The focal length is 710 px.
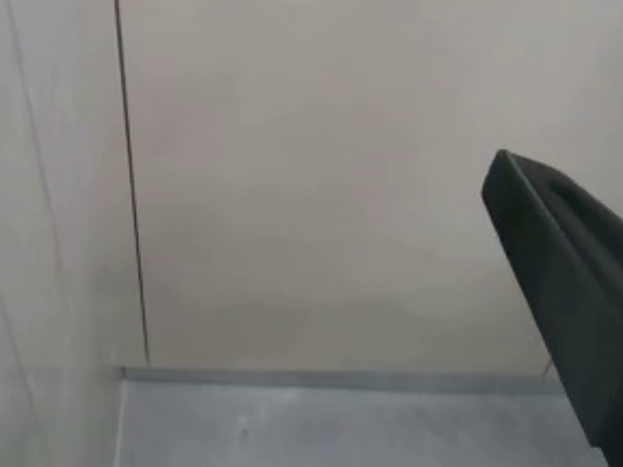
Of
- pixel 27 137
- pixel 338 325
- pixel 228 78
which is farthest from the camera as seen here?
pixel 338 325

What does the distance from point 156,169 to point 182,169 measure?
18mm

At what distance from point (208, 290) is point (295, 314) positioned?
0.277 ft

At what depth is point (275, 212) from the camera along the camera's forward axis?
537mm

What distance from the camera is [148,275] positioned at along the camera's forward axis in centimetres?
56.7

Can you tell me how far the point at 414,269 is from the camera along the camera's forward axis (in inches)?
24.05

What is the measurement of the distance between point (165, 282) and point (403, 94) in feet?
0.794

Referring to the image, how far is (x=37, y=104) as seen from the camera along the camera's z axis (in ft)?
1.133

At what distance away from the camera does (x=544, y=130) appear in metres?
0.523

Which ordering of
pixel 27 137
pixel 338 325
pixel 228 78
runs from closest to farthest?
pixel 27 137
pixel 228 78
pixel 338 325

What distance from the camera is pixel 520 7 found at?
444 millimetres

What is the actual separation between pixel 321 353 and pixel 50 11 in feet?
1.394

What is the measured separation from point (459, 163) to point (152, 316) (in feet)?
0.922

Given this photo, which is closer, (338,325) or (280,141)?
(280,141)

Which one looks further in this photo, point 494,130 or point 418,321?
point 418,321

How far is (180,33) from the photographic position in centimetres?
41.1

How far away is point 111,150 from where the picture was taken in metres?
0.465

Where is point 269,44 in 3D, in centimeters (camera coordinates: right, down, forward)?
(-2.7, -11.5, 42.9)

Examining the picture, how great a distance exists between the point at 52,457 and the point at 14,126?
238 millimetres

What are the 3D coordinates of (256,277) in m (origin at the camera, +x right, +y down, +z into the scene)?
(-0.048, 0.036, 0.590)

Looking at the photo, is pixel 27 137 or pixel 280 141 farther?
pixel 280 141

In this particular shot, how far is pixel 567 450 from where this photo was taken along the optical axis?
81.3 centimetres

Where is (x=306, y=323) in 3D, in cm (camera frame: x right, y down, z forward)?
(-0.8, 8.0, 64.6)
